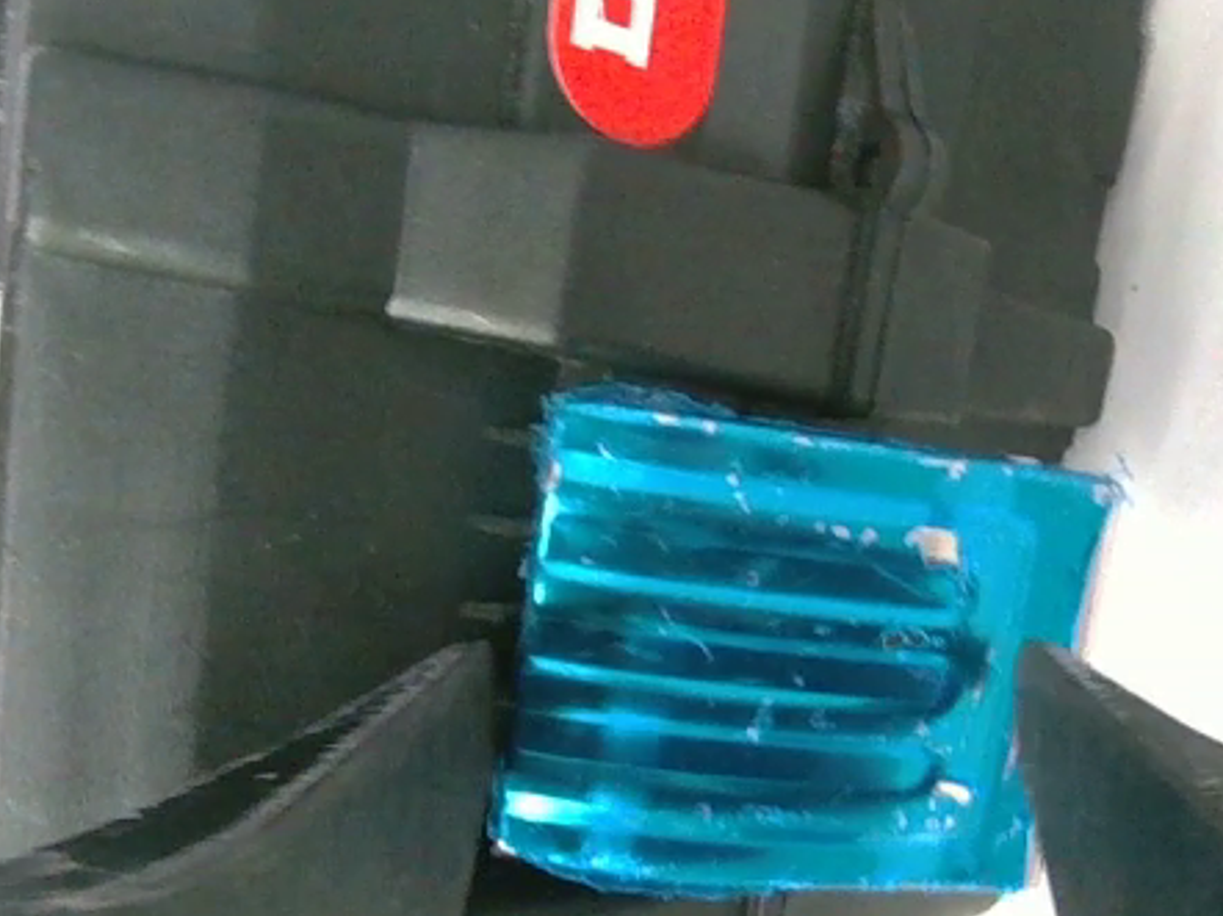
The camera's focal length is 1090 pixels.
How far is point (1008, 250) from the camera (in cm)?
21.7
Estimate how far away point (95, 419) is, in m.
0.122
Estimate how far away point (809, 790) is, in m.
0.151
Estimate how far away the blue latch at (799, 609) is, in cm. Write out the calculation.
Actual size ≈ 6.4 cm
Edges: (743, 895), (835, 434)
Apparent size = √((835 − 743)² + (895 − 434)²) = 470 px
Distance from the camera = focal length × actual size ÷ apparent size = 1090 × 6.4 ÷ 470 = 14.8 cm
